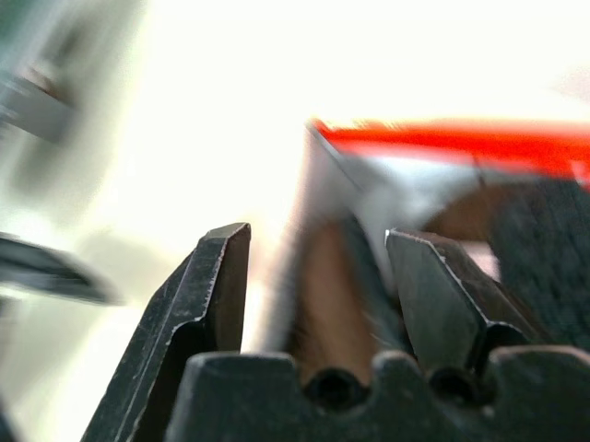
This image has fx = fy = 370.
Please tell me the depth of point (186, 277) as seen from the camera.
6.8 centimetres

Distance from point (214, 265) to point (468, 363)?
5.0 centimetres

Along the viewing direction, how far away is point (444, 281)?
7.2 centimetres

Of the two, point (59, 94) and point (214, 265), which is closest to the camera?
point (214, 265)

